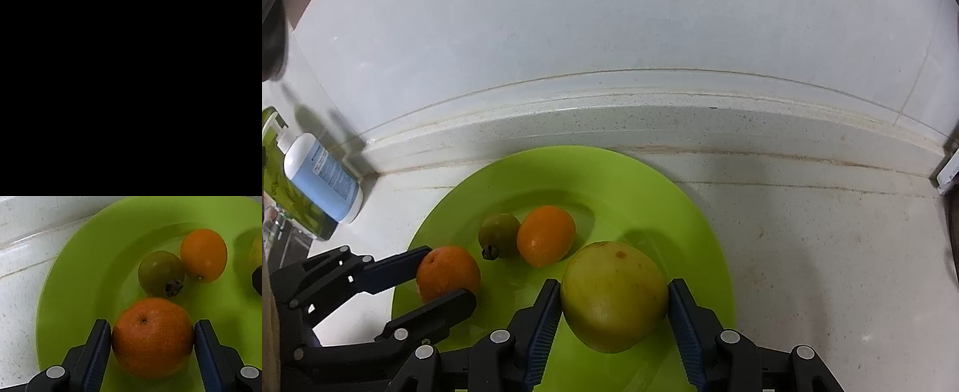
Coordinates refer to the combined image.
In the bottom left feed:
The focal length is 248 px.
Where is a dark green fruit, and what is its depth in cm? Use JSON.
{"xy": [160, 272], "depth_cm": 14.3}
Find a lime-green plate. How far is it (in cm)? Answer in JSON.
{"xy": [83, 272], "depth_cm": 15.2}
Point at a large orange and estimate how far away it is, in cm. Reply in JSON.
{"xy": [152, 344], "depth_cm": 10.2}
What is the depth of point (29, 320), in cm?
14.9
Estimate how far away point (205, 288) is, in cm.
16.8
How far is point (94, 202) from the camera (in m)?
0.194
